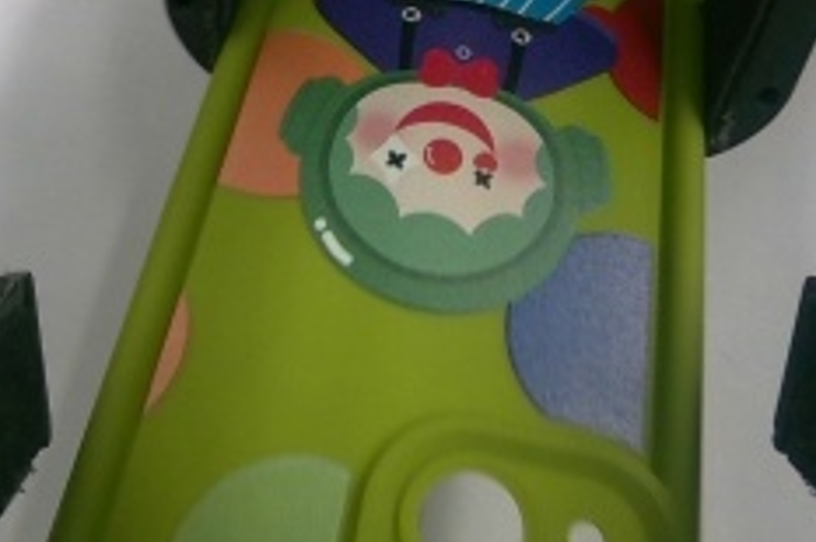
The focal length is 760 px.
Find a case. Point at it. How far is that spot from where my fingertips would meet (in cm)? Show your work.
Where the fingertips would meet: at (412, 295), depth ≈ 11.2 cm
Case: at (425, 358), depth ≈ 8.6 cm
Forward = object depth - fingertip depth = 8.6 - 11.2 = -2.6 cm
Right of the fingertips ≈ -0.1 cm
Down from the fingertips ≈ 0.6 cm
Distance = √(forward² + right² + down²) = √((-2.6)² + (-0.1)² + 0.6²) = 2.7 cm
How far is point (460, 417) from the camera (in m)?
0.083
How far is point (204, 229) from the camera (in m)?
0.093
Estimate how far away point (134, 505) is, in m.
0.079
